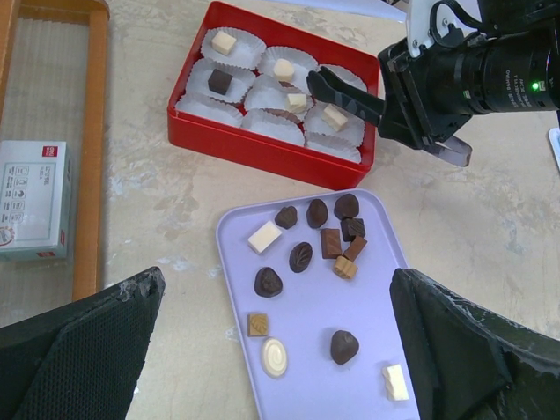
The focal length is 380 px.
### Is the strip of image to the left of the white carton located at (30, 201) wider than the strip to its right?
no

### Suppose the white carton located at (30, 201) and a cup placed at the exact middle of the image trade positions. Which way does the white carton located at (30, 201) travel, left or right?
right

